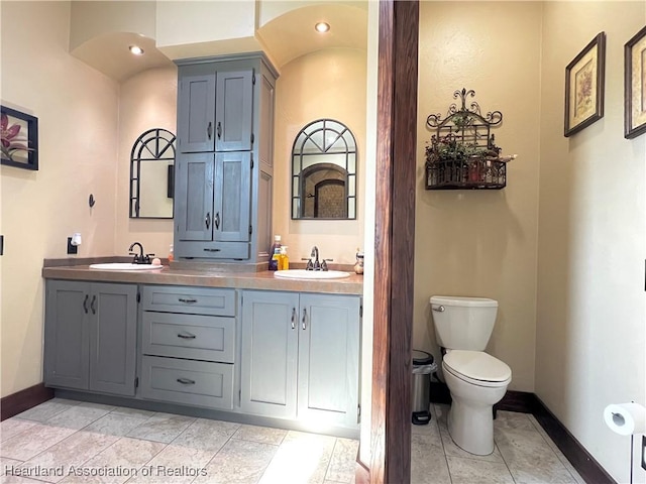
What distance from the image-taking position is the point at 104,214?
269 centimetres

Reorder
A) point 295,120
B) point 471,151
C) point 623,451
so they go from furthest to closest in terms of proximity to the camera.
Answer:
point 295,120
point 471,151
point 623,451

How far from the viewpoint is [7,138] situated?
78.1 inches

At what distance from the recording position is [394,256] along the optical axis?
127 cm

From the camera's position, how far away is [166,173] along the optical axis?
271 cm

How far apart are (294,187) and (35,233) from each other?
1746mm

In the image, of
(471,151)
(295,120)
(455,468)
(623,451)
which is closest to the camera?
(623,451)

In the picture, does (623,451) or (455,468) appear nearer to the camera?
(623,451)

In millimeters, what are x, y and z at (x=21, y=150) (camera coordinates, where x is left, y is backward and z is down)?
(1887, -2057, -572)

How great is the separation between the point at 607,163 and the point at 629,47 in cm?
46

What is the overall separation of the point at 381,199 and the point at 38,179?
7.54 ft

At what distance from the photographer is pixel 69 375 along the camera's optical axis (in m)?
2.17

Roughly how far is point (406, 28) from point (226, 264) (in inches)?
68.4

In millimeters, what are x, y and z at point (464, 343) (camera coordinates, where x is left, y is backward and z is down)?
(-894, -2070, 639)

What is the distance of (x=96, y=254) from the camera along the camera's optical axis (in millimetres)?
2625

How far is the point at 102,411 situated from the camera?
209cm

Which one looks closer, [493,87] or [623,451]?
[623,451]

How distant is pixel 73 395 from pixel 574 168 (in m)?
3.39

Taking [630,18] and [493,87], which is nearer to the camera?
[630,18]

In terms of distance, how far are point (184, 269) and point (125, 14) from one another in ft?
6.03

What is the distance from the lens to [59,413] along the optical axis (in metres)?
2.06

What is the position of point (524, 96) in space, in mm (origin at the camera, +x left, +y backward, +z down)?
(-1335, -2178, -967)

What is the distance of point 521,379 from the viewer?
86.0 inches
